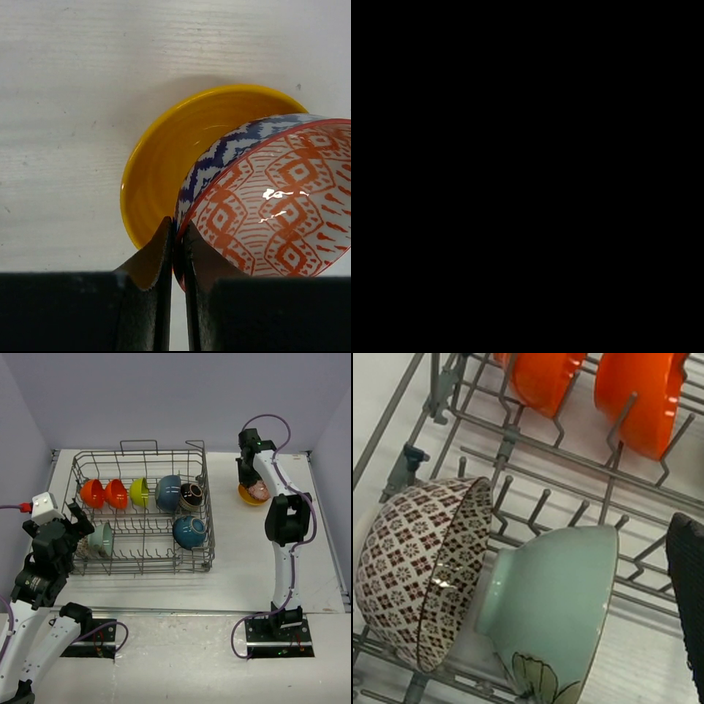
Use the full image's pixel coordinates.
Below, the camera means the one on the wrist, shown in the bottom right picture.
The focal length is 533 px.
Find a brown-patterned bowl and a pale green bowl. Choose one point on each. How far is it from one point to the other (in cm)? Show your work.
Brown-patterned bowl: pixel (419, 564), depth ~ 25.8 cm
Pale green bowl: pixel (555, 605), depth ~ 27.6 cm
Difference in the image plane ~ 7.1 cm
Depth difference = 27.6 - 25.8 = 1.8 cm
Distance = sqrt(difference in the image plane**2 + depth difference**2) = sqrt(7.1**2 + 1.8**2) = 7.3 cm
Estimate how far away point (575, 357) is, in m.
0.455
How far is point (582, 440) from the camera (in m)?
0.461
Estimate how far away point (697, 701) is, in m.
0.389
